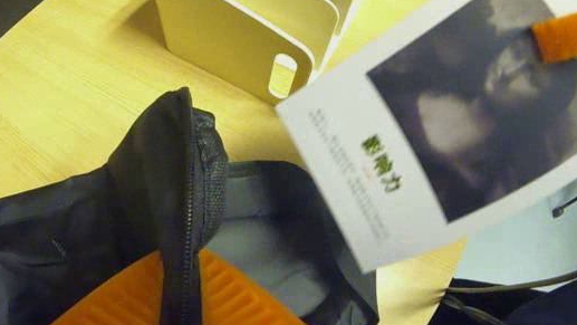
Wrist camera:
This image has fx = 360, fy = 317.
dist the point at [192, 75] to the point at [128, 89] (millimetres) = 92
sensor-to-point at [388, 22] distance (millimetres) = 581
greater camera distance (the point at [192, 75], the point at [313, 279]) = point at [192, 75]
